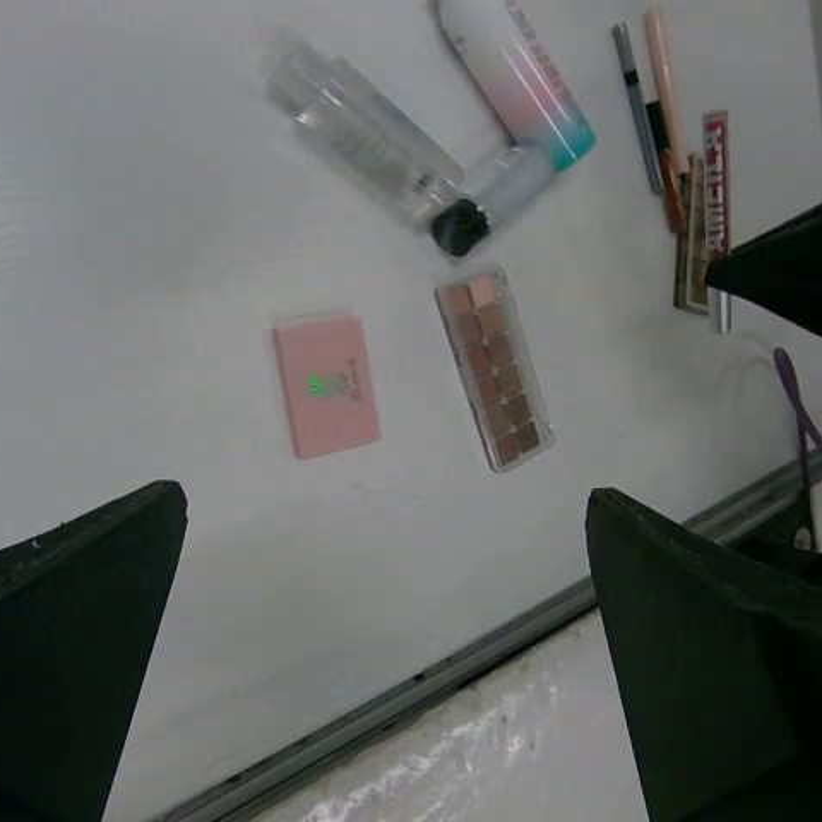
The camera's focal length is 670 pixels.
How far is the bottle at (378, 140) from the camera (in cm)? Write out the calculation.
Real size ≈ 11.7 cm
Endpoints: (283, 59), (451, 202)
Size in pixels = √((451 − 283)² + (202 − 59)²) = 221 px
Depth = focal length × real size / size in pixels = 670 × 11.7 / 221 = 35.5 cm
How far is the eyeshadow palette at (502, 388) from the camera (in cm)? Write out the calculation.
Real size ≈ 12.7 cm
Endpoints: (468, 279), (524, 459)
Size in pixels = √((524 − 468)² + (459 − 279)²) = 189 px
Depth = focal length × real size / size in pixels = 670 × 12.7 / 189 = 45.0 cm
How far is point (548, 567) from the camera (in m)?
0.478
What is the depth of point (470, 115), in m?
0.435
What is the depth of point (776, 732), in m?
0.073
